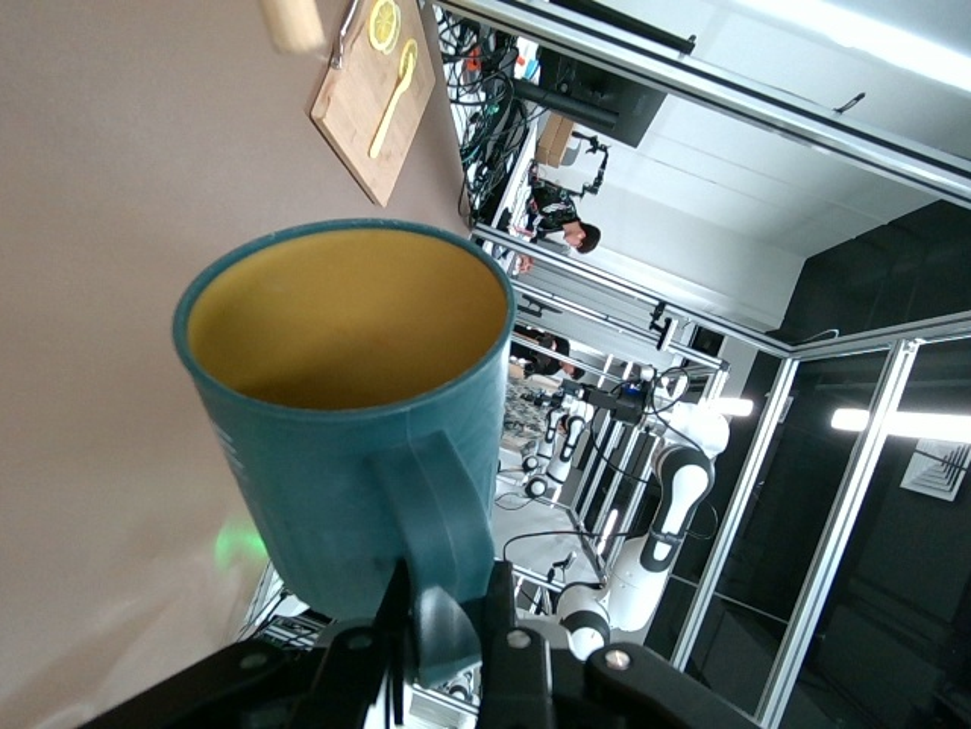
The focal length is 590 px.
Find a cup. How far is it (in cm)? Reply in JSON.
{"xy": [342, 345], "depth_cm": 18.4}
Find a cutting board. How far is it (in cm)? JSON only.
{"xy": [349, 107], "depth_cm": 71.7}
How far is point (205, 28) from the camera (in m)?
0.461
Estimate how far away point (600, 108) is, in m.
1.445
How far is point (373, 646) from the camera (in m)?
0.116
